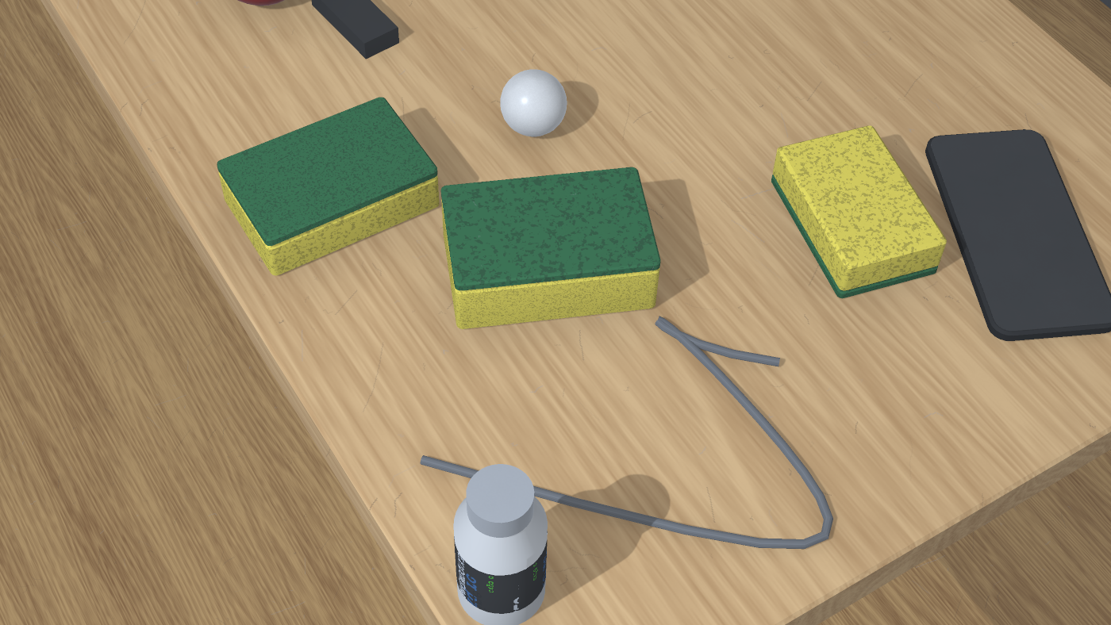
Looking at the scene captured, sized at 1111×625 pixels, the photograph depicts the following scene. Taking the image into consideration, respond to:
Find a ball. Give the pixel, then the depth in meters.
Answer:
(533, 102), 0.906 meters

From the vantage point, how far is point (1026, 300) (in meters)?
0.857

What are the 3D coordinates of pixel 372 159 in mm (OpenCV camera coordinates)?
(-104, -87, 878)

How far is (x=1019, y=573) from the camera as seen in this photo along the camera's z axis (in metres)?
1.677

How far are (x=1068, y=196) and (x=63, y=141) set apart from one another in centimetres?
148.2

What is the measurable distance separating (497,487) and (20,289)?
1359 mm

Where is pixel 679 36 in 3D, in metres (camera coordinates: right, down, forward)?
(0.080, -0.177, 0.993)

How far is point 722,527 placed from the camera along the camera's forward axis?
77.5cm

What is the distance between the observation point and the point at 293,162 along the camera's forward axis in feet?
2.871

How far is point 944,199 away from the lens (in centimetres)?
90.5

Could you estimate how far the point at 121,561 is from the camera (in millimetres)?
1663

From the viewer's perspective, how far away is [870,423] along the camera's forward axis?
0.815m

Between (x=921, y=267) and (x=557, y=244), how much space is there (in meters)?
0.207

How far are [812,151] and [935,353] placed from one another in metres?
0.139

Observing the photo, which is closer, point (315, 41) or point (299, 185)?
point (299, 185)

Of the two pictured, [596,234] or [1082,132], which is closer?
[596,234]

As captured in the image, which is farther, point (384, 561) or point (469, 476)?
point (384, 561)

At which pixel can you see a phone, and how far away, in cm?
(1020, 235), 88.6 cm

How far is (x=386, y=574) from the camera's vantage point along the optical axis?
5.445 ft
